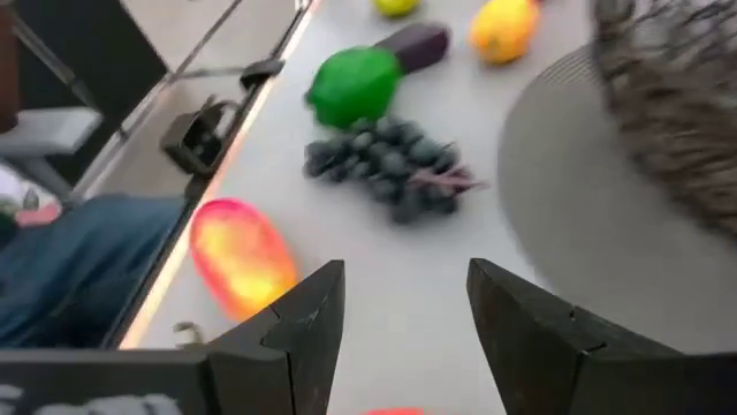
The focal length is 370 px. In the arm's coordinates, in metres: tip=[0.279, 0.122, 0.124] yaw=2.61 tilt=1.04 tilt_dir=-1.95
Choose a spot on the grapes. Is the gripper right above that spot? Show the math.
Grapes: pixel (386, 179)
Going straight down, the gripper lands at: (449, 381)
Offset right in the picture ≈ -0.024 m
Offset up in the picture ≈ 0.126 m
Picture right, in the arm's axes = (cos(yaw), sin(yaw)) = (cos(2.61), sin(2.61)) = (-0.862, 0.507)
Picture up, in the arm's axes = (-sin(yaw), cos(yaw)) = (-0.507, -0.862)
Move = offset right * picture right + offset up * picture up = -0.024 * (-0.862, 0.507) + 0.126 * (-0.507, -0.862) = (-0.043, -0.121) m
New position = tip + move = (0.279, 0.122) + (-0.043, -0.121) = (0.236, 0.001) m
Length of the move = sqrt((-0.043)^2 + (-0.121)^2) = 0.128 m
Lined up (within 0.02 m)? 0.128 >= 0.02, so no
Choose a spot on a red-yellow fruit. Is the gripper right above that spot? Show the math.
Red-yellow fruit: pixel (238, 255)
Going straight down, the gripper lands at: (449, 381)
Offset right in the picture ≈ -0.117 m
Offset up in the picture ≈ 0.067 m
Picture right, in the arm's axes = (cos(yaw), sin(yaw)) = (cos(2.61), sin(2.61)) = (-0.862, 0.507)
Picture up, in the arm's axes = (-sin(yaw), cos(yaw)) = (-0.507, -0.862)
Move = offset right * picture right + offset up * picture up = -0.117 * (-0.862, 0.507) + 0.067 * (-0.507, -0.862) = (0.067, -0.117) m
New position = tip + move = (0.279, 0.122) + (0.067, -0.117) = (0.346, 0.005) m
Length of the move = sqrt(0.067^2 + (-0.117)^2) = 0.135 m
Lined up (within 0.02 m)? 0.135 >= 0.02, so no
